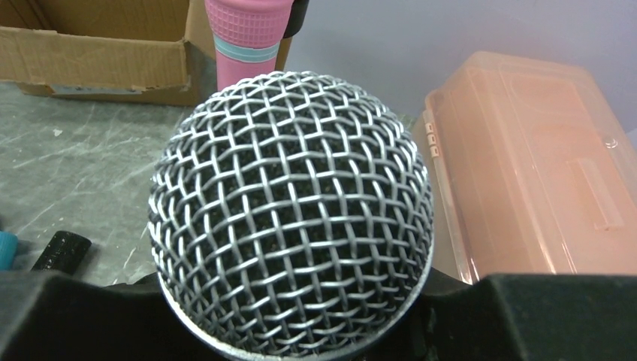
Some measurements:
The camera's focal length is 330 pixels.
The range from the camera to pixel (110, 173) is 18.0in.
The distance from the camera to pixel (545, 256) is 12.1in.
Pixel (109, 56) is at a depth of 15.9in.
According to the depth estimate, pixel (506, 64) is 16.8in from the camera.
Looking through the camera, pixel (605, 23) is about 16.5in away.
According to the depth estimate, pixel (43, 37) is 14.9in from the camera.
